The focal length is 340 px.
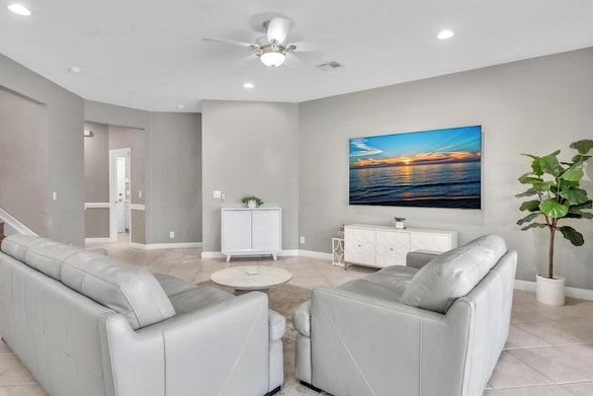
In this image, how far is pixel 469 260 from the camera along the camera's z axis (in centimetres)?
167

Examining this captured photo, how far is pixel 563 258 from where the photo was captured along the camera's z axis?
3.72 metres

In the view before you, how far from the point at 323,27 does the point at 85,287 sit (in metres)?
2.80

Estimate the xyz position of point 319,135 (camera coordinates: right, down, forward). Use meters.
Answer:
(0.37, -1.02, 5.64)

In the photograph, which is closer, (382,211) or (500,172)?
(500,172)

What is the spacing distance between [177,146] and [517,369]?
6253 millimetres

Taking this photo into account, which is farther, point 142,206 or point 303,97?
point 142,206

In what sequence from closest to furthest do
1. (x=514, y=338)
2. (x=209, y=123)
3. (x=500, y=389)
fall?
(x=500, y=389) < (x=514, y=338) < (x=209, y=123)

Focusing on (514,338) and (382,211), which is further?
(382,211)

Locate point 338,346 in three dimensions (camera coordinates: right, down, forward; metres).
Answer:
(0.22, 0.77, 1.78)

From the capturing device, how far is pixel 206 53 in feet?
12.3

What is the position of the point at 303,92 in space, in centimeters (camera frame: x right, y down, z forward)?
(10, -159, 526)

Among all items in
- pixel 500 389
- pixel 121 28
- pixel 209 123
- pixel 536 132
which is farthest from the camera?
pixel 209 123

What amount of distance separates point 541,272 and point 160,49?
4.81m

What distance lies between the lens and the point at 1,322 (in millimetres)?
2421

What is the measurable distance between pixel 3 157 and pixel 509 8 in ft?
21.0

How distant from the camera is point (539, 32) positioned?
3.27 m

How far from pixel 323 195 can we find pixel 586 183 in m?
3.29

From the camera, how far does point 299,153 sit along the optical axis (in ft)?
19.2

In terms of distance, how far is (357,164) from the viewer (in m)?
5.23

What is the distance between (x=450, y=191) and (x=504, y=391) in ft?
9.41

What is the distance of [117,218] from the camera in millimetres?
8733

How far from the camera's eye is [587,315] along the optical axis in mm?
3129
